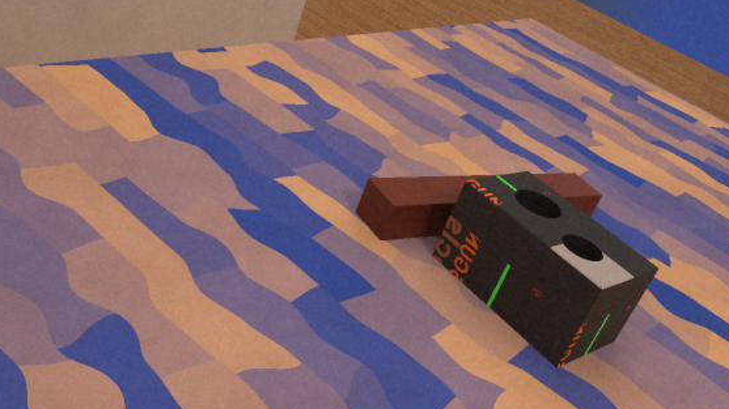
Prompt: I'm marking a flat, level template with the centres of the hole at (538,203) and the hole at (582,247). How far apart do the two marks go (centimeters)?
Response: 3.0 cm.

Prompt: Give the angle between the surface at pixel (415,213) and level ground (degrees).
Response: 90 deg.

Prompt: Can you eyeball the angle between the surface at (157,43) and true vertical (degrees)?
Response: 0 deg.

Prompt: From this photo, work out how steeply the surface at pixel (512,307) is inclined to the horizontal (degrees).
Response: 90 deg.

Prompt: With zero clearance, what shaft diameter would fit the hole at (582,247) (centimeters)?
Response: 1.7 cm.

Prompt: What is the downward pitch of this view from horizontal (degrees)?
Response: 29 deg.

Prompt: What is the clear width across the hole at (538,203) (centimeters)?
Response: 2.1 cm.

